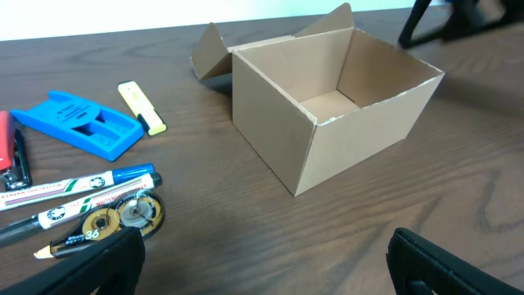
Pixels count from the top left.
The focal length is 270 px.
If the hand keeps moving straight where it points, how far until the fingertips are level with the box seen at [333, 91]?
Still 355 mm.
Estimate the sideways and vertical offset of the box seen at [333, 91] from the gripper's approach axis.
To line the gripper up with the box seen at [333, 91] in its own frame, it should move 112 mm to the right and 35 mm down.
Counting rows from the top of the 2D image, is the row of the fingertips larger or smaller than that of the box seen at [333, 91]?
The row number is larger for the fingertips.
